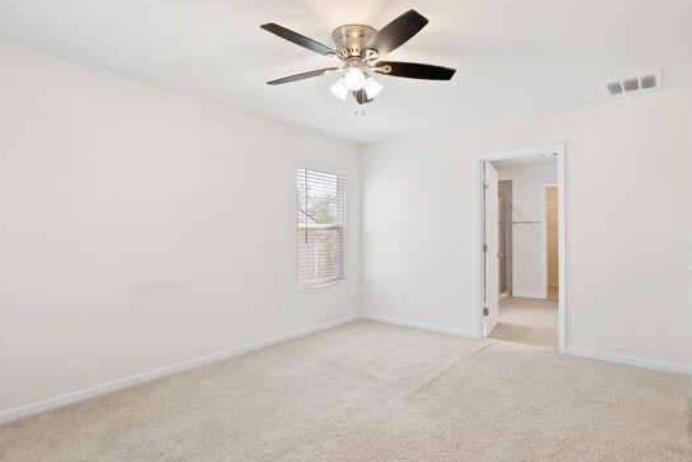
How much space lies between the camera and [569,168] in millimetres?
3941

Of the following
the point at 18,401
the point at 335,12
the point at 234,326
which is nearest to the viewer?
the point at 335,12

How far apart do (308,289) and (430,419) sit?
8.39 ft

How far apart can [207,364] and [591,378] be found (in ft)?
11.2

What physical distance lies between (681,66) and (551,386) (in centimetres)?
263

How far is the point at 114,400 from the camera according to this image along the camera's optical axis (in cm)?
303

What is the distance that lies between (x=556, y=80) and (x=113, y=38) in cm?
327

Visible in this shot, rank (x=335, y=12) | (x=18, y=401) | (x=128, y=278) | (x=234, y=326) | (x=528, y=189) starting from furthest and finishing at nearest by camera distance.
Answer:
(x=528, y=189), (x=234, y=326), (x=128, y=278), (x=18, y=401), (x=335, y=12)

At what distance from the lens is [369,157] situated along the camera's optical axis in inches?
219

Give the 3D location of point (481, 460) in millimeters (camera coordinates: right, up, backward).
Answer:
(733, -1233, -2085)

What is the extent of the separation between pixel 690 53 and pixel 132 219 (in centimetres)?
433

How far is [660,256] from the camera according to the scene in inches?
135

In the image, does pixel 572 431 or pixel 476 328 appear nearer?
pixel 572 431

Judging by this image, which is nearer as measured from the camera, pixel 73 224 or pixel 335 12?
pixel 335 12

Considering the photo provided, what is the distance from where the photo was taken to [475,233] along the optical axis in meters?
4.59

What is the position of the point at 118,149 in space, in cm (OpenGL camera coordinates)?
(-179, 64, -327)

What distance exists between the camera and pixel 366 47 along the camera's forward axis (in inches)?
91.6

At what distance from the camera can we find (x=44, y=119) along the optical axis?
2907 mm

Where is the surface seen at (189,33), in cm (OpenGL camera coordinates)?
(-97, 123, -258)

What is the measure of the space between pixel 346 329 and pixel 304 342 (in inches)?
28.1

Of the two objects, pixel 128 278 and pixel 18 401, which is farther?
pixel 128 278

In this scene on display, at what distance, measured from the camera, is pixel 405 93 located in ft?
11.8

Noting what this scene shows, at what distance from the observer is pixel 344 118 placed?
4.33 meters
